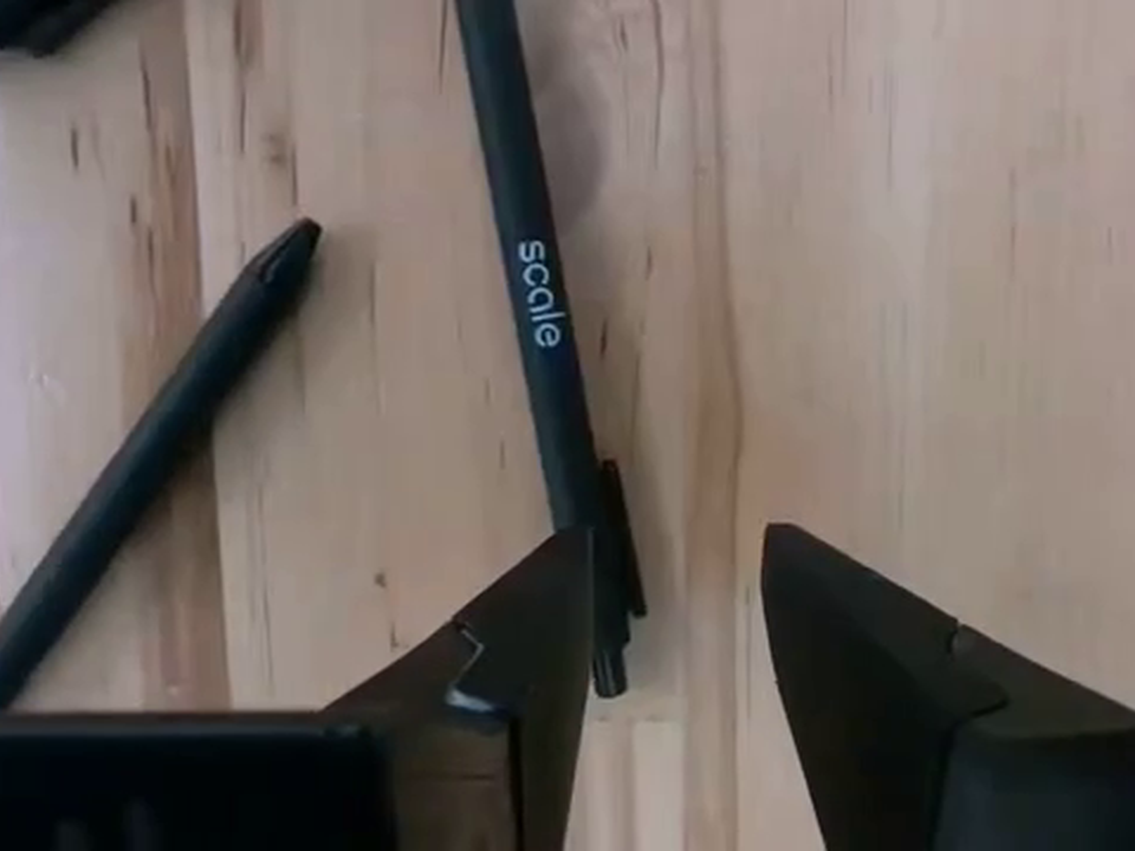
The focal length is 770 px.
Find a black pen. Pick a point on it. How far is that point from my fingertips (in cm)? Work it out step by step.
Where the fingertips would meet: at (693, 566), depth ~ 11.0 cm
Black pen: at (268, 291), depth ~ 13.3 cm
Ahead = object depth - fingertip depth = 13.3 - 11.0 = 2.3 cm
Right of the fingertips ~ -7.2 cm
Down from the fingertips ~ -4.4 cm
Distance = sqrt(ahead**2 + right**2 + down**2) = sqrt(2.3**2 + (-7.2)**2 + (-4.4)**2) = 8.7 cm
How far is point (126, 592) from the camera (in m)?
0.145
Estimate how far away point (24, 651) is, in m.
0.142
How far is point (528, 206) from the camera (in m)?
0.128
